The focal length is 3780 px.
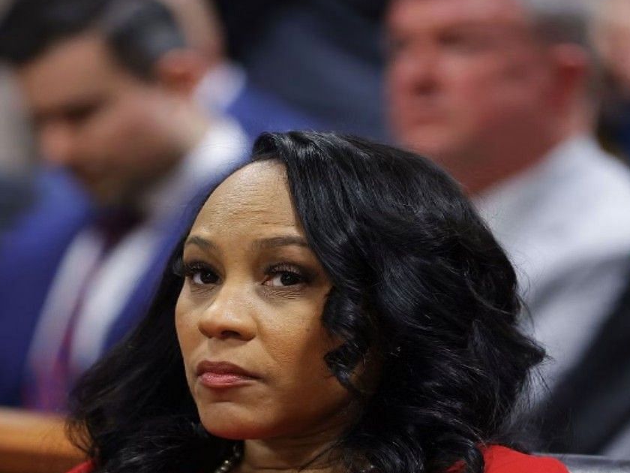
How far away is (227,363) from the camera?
2.68 m

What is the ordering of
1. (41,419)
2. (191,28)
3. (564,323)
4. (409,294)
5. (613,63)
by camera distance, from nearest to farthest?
1. (409,294)
2. (41,419)
3. (564,323)
4. (191,28)
5. (613,63)

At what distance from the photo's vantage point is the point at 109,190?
18.6 feet

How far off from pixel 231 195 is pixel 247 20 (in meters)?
5.64

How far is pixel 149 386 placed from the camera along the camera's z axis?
9.89 feet

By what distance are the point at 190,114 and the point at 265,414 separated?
314 cm

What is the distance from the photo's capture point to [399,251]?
2.72 m

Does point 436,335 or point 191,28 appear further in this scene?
point 191,28

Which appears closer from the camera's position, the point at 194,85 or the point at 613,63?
the point at 194,85

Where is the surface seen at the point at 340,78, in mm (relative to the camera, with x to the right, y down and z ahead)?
(54, -329, 7880)

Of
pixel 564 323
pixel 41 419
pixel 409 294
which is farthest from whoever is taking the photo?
pixel 564 323

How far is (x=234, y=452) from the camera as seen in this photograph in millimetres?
2975

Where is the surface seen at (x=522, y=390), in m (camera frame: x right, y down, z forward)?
(0.16, 0.12, 2.86)

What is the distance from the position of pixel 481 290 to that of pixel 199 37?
343cm

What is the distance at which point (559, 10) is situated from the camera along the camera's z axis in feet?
18.4

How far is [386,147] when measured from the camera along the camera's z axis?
285 centimetres

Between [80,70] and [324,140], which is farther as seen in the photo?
[80,70]

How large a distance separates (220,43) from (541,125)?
2.73 metres

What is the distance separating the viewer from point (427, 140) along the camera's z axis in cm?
547

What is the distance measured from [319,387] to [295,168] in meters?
0.16

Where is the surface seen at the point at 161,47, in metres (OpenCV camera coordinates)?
(-0.23, -0.29, 5.79)

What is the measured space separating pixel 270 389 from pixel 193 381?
8 centimetres

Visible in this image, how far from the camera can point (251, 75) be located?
8.22 meters
